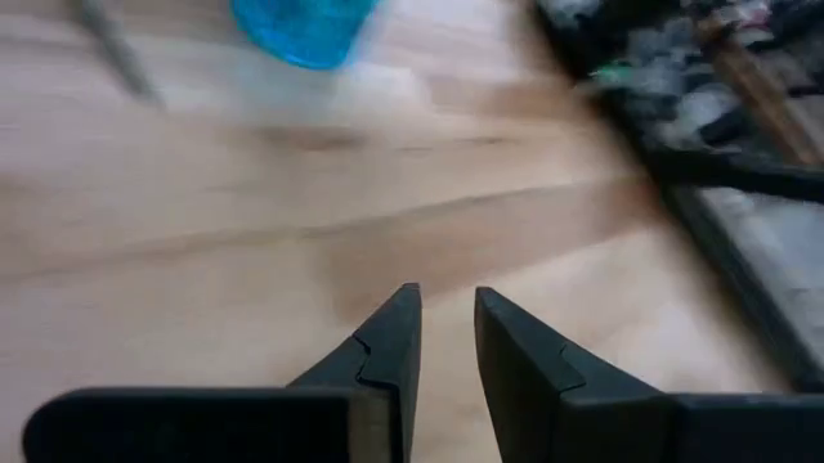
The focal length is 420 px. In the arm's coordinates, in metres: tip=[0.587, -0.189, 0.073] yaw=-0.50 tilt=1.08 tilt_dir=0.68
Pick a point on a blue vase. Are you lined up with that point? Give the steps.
Blue vase: at (303, 26)
Where the gripper would land if it went straight down: (352, 362)
Gap right in the image ≈ -0.051 m
Gap up in the image ≈ 0.125 m
Image right, in the arm's axes = (cos(yaw), sin(yaw)) = (cos(-0.50), sin(-0.50)) = (0.878, -0.479)
Image up, in the arm's axes = (-sin(yaw), cos(yaw)) = (0.479, 0.878)
Move = gap right × image right + gap up × image up = -0.051 × (0.878, -0.479) + 0.125 × (0.479, 0.878) = (0.015, 0.134) m
Goal = tip + move = (0.587, -0.189) + (0.015, 0.134) = (0.602, -0.055) m
Distance to move = √(0.015² + 0.134²) = 0.135 m
Lined up (within 0.02 m)? 0.135 ≥ 0.02, so no
